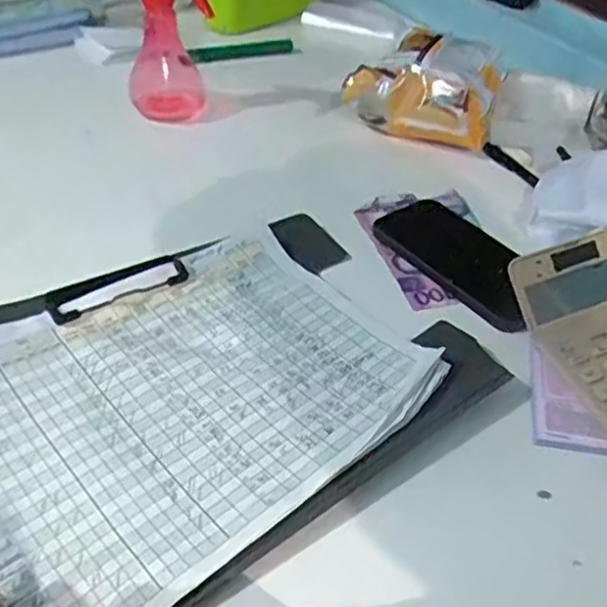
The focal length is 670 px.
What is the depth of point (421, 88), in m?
0.66
